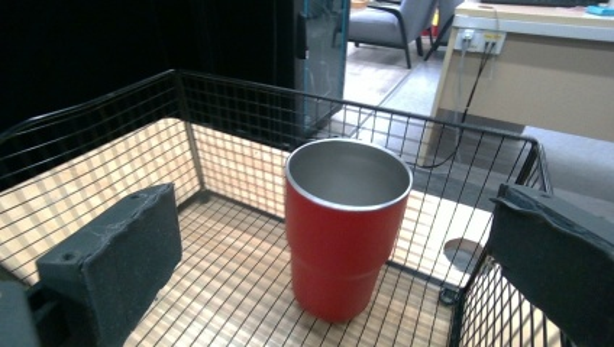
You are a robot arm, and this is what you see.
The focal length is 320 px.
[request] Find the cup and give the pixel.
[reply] (348,223)
